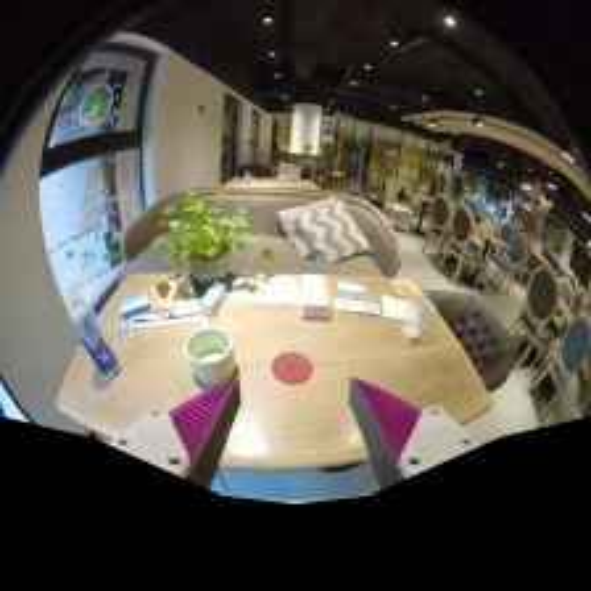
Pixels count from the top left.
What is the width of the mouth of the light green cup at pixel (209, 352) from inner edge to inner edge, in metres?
0.089 m

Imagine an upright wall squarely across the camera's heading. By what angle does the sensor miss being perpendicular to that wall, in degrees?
54 degrees

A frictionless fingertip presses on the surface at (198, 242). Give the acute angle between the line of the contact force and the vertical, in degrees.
62 degrees

